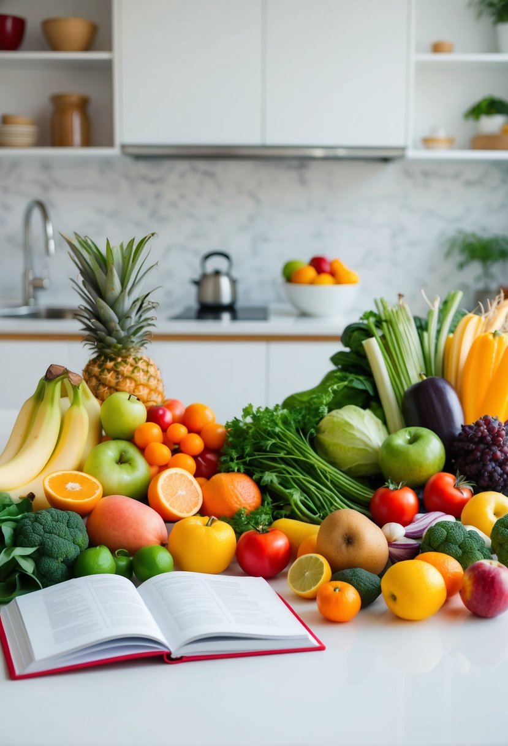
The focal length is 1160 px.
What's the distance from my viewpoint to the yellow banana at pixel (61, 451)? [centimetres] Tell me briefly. Somewhere near 161 centimetres.
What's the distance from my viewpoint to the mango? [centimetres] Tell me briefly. Somewhere near 146 centimetres.
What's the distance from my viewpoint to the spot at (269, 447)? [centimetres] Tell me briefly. Somewhere near 162 centimetres.
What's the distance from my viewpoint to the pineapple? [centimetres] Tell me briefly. Somewhere near 178 centimetres.
